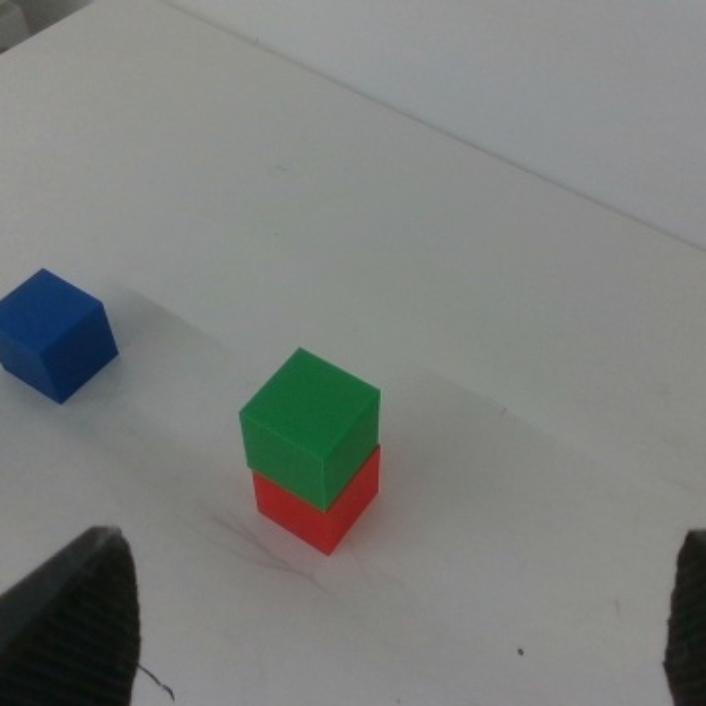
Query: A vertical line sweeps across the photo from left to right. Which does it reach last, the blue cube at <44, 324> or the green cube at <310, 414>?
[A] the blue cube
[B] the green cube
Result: B
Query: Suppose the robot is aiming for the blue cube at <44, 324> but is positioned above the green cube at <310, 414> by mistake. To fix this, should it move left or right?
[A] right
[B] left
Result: B
